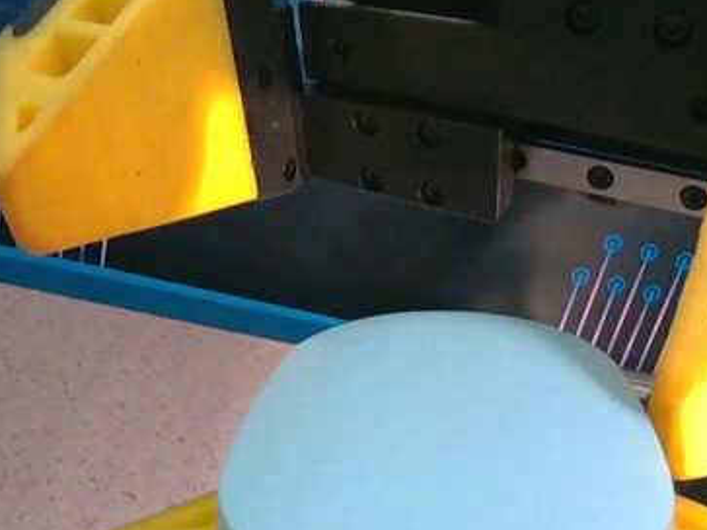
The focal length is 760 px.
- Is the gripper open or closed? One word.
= Open
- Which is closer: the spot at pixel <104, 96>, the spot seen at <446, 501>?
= spot seen at <446, 501>
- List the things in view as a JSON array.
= ["yellow gripper fingers", "black metal mechanism with screws", "metal rail", "light blue rounded object", "speckled tabletop", "blue strip", "pink lines with blue circles"]
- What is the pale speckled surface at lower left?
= It looks like a tabletop or counter.
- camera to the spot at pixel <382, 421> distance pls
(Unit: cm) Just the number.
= 6.9
